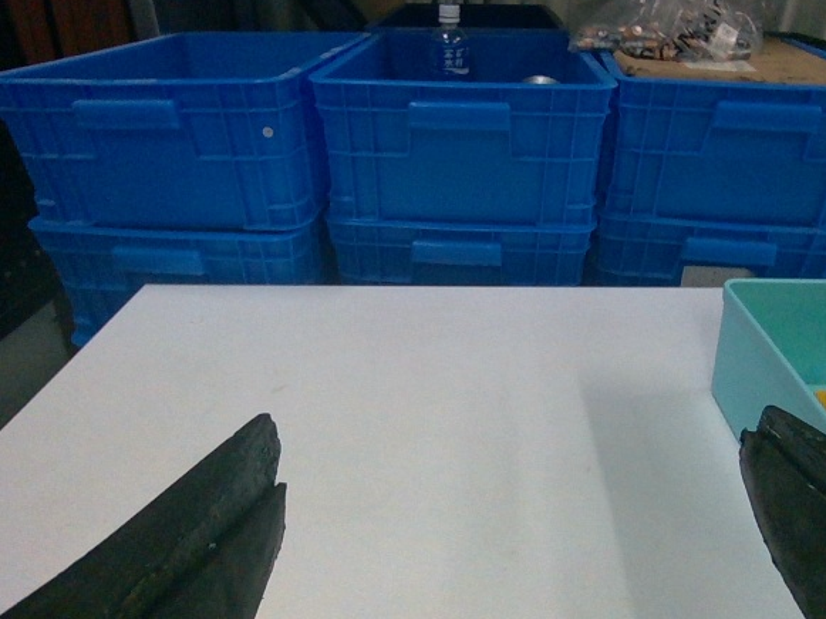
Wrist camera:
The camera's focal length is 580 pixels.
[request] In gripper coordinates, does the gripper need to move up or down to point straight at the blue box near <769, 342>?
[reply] down
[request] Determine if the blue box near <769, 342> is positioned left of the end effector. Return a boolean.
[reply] false
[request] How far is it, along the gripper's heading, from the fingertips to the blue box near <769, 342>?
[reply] about 227 mm
